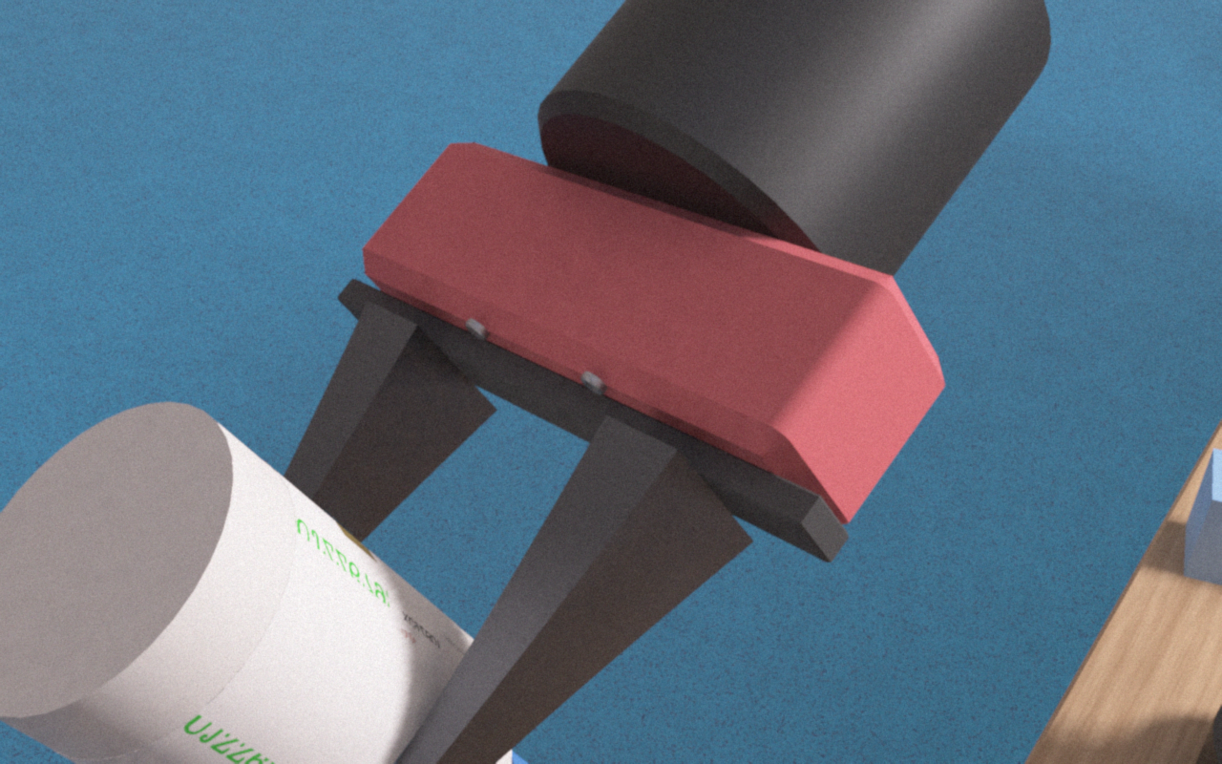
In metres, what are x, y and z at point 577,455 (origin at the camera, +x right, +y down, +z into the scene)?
(-0.048, 0.104, 2.217)

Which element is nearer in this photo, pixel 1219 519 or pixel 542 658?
pixel 542 658

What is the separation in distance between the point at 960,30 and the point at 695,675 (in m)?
1.67

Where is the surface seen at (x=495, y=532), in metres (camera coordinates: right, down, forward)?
(-0.155, 0.201, 2.077)

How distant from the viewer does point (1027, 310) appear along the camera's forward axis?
2577 mm

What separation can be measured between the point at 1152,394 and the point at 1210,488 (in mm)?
1828

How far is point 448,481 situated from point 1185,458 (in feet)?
3.53

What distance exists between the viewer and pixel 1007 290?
2624 millimetres

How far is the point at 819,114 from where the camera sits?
26.7cm

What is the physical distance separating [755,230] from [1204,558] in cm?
47.9

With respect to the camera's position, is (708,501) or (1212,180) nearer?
(708,501)

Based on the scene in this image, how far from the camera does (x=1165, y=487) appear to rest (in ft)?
7.30

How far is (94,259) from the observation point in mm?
2560

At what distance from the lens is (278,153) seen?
2.88 m

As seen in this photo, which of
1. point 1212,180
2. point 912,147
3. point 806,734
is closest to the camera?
point 912,147

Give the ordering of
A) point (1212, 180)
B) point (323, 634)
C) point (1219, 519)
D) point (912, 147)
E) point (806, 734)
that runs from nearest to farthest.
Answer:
point (323, 634) < point (912, 147) < point (1219, 519) < point (806, 734) < point (1212, 180)

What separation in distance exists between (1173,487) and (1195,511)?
162.8 centimetres

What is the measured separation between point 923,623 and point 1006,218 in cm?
108.3

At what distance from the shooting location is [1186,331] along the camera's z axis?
255.1 centimetres

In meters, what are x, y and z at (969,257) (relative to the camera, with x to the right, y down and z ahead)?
(0.625, -0.217, 2.704)

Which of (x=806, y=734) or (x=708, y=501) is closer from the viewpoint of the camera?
(x=708, y=501)

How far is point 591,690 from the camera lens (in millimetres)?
1862

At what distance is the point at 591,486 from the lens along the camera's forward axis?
0.831 feet
